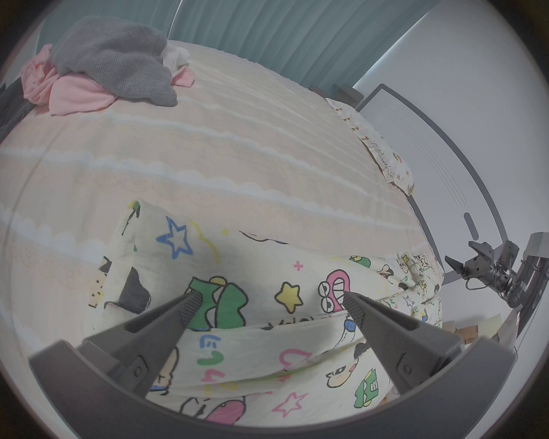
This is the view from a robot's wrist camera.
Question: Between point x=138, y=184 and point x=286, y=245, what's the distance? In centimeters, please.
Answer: 13.3 cm

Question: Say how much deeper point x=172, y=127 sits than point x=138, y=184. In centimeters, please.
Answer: 4.2 cm

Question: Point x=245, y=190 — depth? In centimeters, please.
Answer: 14.5 cm

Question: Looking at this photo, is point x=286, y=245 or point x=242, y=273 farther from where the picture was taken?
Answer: Point x=286, y=245

